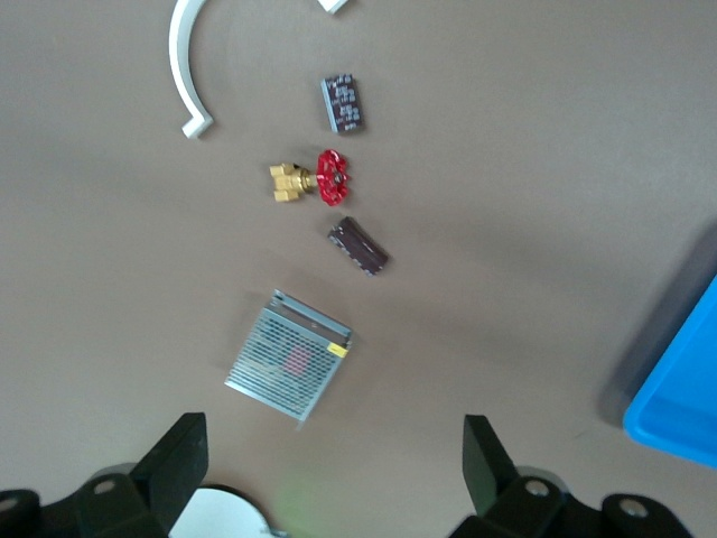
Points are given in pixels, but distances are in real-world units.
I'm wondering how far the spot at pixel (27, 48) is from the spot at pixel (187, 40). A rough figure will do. approximately 16 centimetres
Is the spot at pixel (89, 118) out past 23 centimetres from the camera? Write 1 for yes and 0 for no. 1
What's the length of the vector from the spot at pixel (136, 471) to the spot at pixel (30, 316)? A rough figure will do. approximately 52 centimetres
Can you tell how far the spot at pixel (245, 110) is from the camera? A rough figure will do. approximately 42 centimetres
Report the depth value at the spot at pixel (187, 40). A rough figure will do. approximately 40 centimetres
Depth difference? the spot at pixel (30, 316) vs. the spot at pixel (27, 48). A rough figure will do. approximately 10 centimetres
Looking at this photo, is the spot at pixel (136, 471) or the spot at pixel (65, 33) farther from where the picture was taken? the spot at pixel (65, 33)
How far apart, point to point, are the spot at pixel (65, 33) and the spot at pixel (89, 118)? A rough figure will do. approximately 8 centimetres
